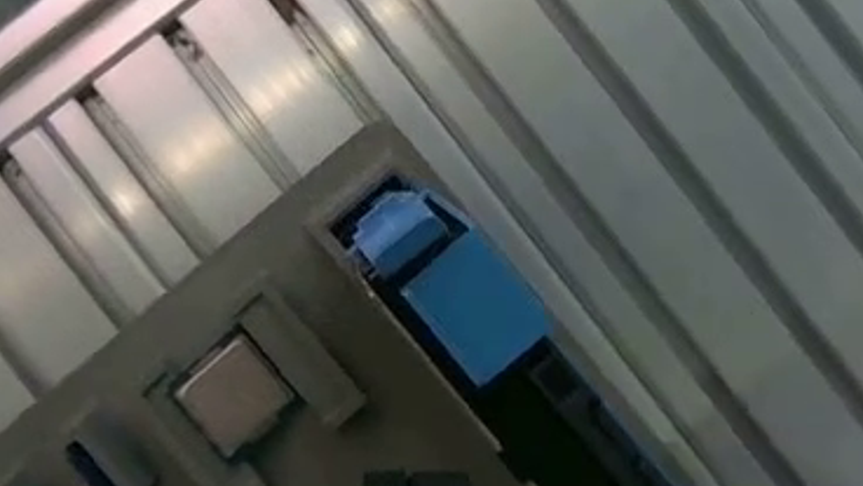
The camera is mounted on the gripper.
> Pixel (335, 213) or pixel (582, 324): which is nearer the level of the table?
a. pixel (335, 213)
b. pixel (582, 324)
b
